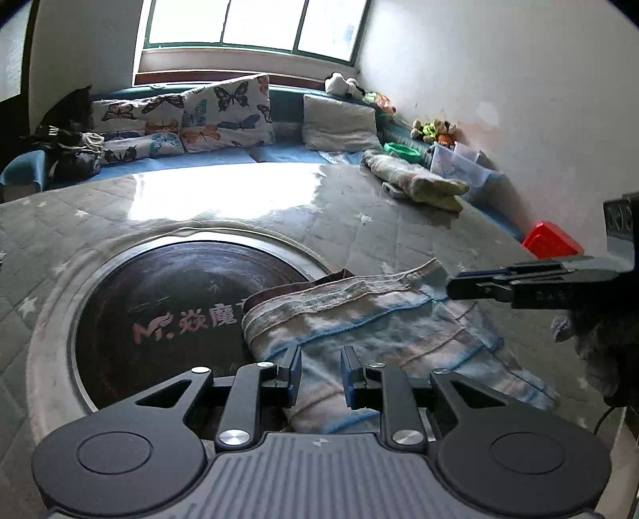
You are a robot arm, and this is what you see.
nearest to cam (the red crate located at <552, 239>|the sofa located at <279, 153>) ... the red crate
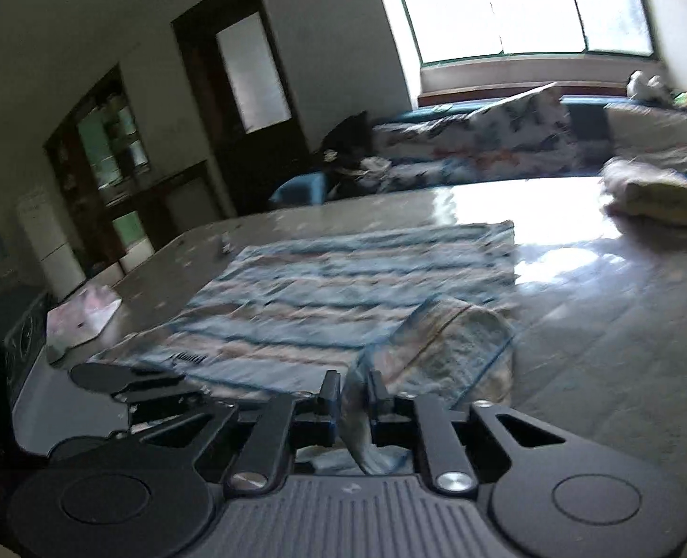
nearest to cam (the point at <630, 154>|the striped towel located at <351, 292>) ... the striped towel located at <351, 292>
